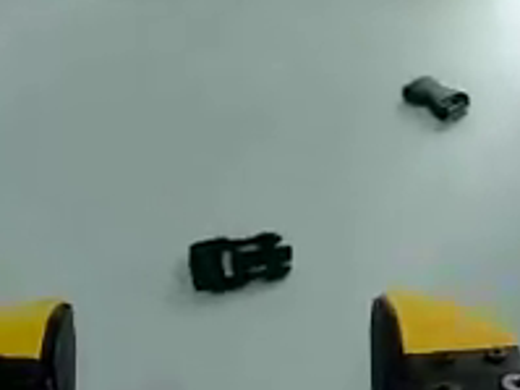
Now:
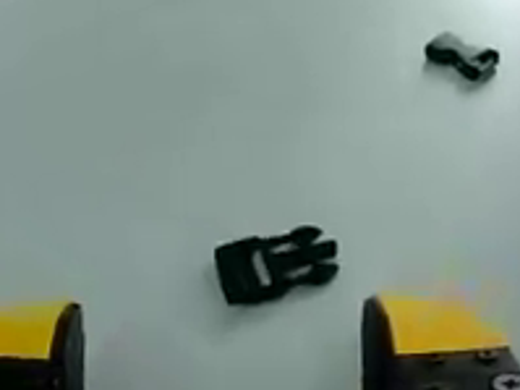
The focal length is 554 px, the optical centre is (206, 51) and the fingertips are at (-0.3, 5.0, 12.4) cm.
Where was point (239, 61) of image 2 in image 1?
[240, 92]
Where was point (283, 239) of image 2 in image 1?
[249, 241]
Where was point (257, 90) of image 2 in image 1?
[251, 118]
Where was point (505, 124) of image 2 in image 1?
[491, 161]
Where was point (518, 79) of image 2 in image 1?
[506, 122]
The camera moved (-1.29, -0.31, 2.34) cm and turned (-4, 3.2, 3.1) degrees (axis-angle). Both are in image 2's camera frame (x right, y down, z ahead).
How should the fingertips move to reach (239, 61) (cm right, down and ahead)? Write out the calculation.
Match in image 1: (240, 92)
Lens distortion: small
With the camera's turn undone = (240, 92) rotated by (4, -3.2, -3.1) degrees = (210, 52)
Disparity in x = 210 − 239 = -29 px
Pixels from centre = 210 − 206 = 4 px
Depth = (focal length × move right − pixels from centre × move ahead) / disparity = (554 × (-1.29) − 4 × 2.34) / (-29) = (-714.66 − 9.36) / (-29) = -724.02 / (-29) = 25.0 cm
Right of the camera = (x − centre x) × depth / focal length = (239 − 206) × 25.0 / 554 = 1.5 cm
Down from the camera = (y − centre y) × depth / focal length = (61 − 51) × 25.0 / 554 = 0.5 cm
Offset = (right, down, depth) − fingertips = (1.5, 0.5, 25.0) − (-0.3, 5.0, 12.4) = (1.8, -4.5, 12.6) cm
Is that point where the fingertips would close? no
